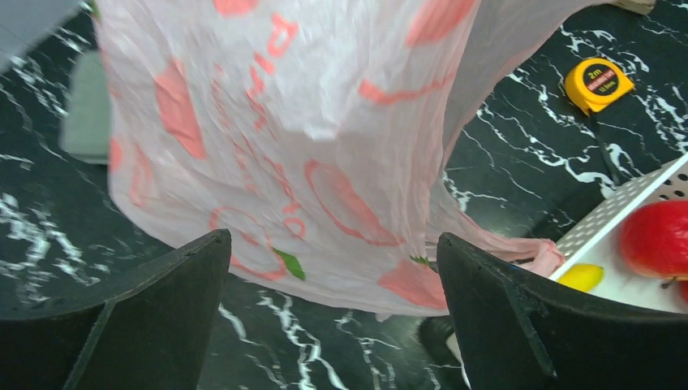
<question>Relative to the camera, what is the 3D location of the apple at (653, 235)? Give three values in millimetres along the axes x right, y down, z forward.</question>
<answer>(287, 34, 315)</answer>
